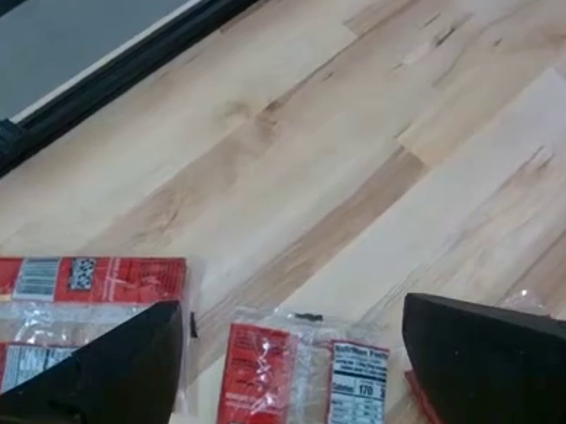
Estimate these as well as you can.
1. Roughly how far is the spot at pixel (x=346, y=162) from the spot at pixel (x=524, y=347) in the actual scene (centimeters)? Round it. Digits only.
30
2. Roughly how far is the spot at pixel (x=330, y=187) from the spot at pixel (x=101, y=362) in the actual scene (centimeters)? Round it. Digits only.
29
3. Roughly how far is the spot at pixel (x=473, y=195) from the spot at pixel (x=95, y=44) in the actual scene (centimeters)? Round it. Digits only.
140
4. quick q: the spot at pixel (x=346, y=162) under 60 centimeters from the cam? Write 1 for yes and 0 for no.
1
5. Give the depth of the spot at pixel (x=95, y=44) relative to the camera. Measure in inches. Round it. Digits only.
57
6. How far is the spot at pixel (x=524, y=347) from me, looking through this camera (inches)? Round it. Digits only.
3
